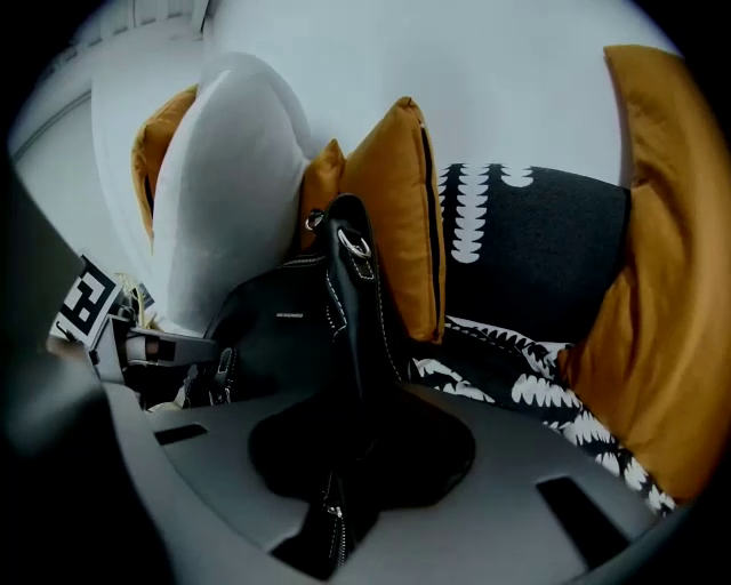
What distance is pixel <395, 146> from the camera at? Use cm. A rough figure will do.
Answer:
roughly 16 centimeters
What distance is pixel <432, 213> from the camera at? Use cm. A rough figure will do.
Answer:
roughly 19 centimeters
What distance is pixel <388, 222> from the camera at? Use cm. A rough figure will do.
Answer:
roughly 21 centimeters
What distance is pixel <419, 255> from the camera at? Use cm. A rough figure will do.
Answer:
roughly 21 centimeters
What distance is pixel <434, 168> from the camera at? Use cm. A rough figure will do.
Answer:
roughly 17 centimeters
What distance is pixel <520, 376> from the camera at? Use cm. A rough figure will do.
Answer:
roughly 17 centimeters
